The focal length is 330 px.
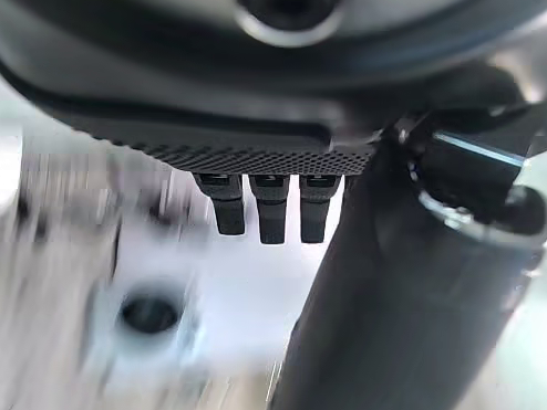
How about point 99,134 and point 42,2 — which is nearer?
point 42,2

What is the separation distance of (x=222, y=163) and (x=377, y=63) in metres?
0.058

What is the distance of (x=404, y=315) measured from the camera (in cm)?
5.8

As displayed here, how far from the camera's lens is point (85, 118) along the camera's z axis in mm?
66

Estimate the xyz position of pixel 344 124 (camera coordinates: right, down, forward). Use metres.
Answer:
(0.013, -0.015, 0.062)

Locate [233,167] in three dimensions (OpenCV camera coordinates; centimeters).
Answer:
(-1.2, -1.1, 10.4)

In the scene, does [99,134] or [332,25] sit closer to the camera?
[332,25]

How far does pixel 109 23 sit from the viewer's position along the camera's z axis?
0.161 feet

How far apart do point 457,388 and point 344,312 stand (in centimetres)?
2.7

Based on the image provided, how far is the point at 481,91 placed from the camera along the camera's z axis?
51mm

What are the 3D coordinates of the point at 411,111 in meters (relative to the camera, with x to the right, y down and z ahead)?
(0.023, -0.016, 0.056)

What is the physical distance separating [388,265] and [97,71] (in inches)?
2.23

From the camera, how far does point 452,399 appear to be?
0.062m

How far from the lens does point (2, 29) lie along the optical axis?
53 millimetres

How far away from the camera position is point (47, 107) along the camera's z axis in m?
0.067

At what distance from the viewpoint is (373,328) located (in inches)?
2.40

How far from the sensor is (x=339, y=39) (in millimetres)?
48

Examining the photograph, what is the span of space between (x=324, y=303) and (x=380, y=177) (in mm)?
29

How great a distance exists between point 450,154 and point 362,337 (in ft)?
0.123
